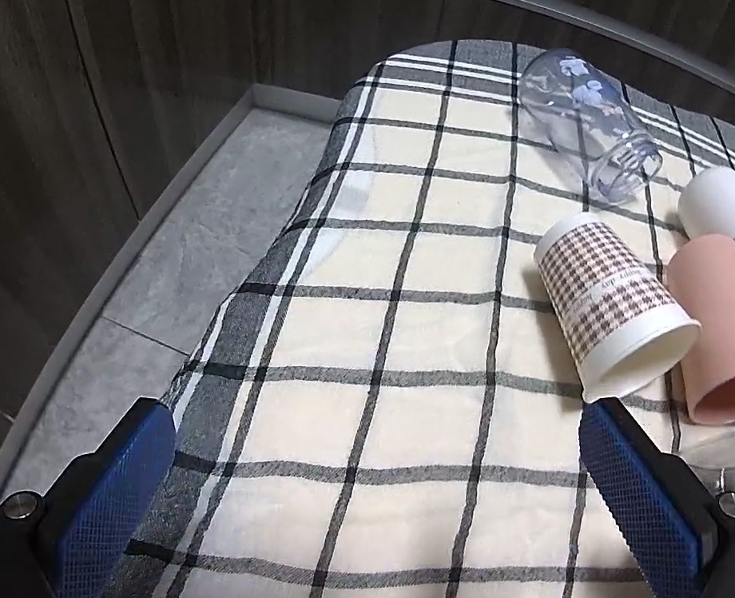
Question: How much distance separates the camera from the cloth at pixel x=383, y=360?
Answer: I'd say 0.257 meters.

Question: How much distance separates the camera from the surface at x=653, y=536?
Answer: I'd say 0.070 meters.

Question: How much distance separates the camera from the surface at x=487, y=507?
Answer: I'd say 0.218 meters.

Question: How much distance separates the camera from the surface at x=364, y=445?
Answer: I'd say 0.231 meters.

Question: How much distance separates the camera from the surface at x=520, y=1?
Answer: I'd say 0.678 meters.

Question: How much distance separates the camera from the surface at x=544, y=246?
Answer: I'd say 0.268 meters.

